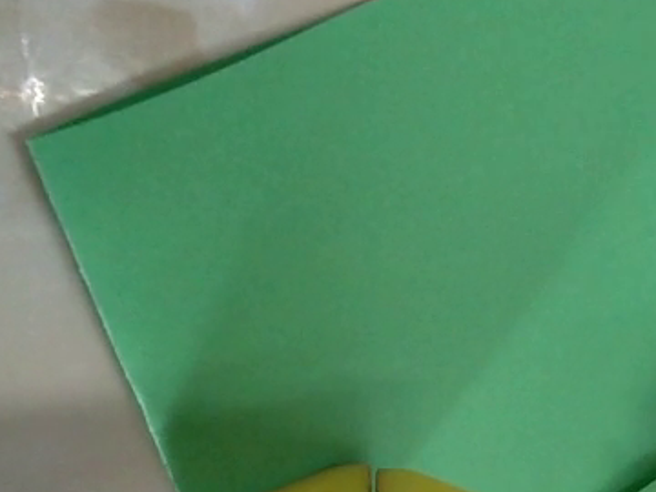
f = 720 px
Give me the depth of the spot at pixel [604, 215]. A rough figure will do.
11 cm

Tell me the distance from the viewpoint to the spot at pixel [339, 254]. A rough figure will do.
8 cm

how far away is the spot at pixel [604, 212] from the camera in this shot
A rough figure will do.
11 cm

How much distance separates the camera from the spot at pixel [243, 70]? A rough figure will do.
7 cm

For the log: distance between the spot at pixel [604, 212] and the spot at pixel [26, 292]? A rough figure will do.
8 cm

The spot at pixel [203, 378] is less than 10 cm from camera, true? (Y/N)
Y

